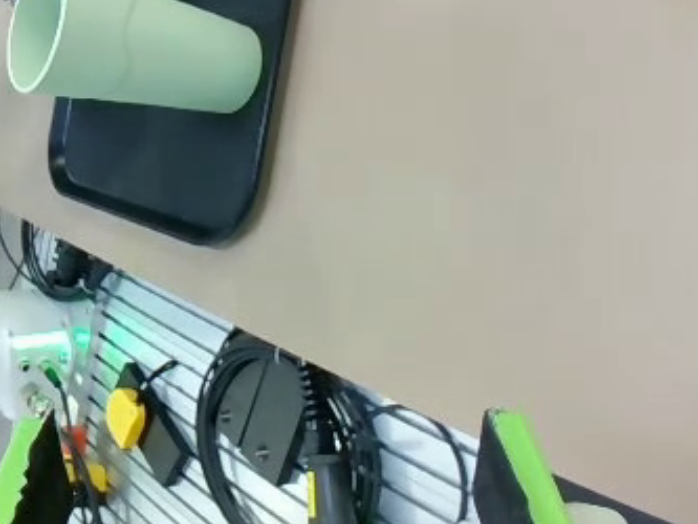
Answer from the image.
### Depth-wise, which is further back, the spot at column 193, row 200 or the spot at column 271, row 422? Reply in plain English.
The spot at column 271, row 422 is the farther one.

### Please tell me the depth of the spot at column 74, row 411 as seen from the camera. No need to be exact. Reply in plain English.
Depth: 37 inches.

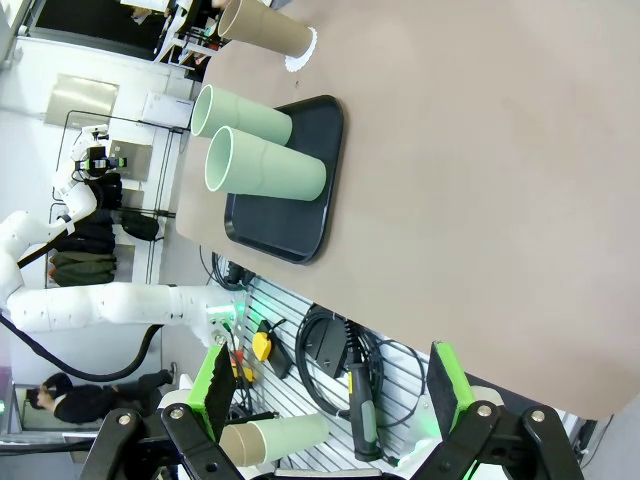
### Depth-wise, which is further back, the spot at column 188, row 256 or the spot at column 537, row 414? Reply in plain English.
The spot at column 188, row 256 is the farther one.

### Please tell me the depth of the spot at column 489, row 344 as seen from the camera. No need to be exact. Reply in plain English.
Depth: 13 inches.

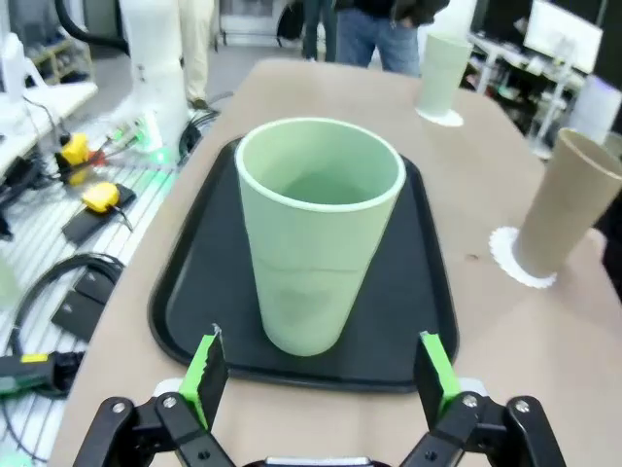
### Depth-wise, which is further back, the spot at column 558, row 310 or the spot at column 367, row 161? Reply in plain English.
The spot at column 558, row 310 is the farther one.

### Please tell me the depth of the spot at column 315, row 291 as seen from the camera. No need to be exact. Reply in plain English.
Depth: 8 inches.

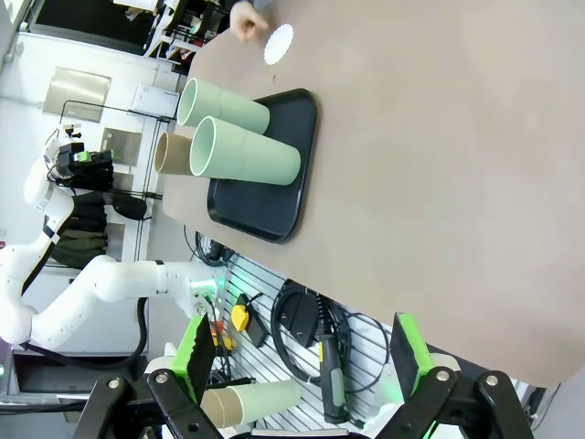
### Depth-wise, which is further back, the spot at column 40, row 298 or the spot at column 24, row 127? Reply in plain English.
The spot at column 40, row 298 is the farther one.

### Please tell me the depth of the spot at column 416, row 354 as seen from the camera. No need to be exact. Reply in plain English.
Depth: 4 inches.

